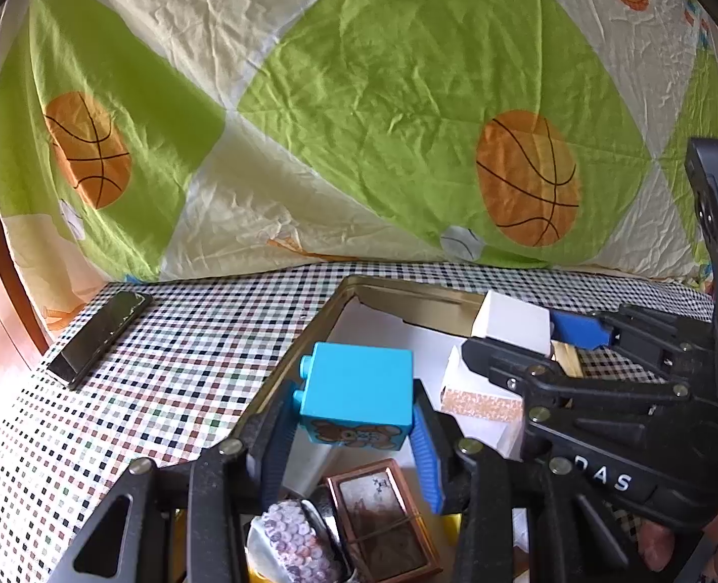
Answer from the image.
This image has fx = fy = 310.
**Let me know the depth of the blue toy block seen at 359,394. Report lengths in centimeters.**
~10.2 cm

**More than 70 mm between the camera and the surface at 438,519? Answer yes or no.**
yes

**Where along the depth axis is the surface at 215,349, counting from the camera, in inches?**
~10.1 in

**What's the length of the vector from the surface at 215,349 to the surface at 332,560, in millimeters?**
~220 mm

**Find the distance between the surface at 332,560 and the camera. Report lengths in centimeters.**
~8.0 cm

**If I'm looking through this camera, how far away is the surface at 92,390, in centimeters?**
~19.9 cm

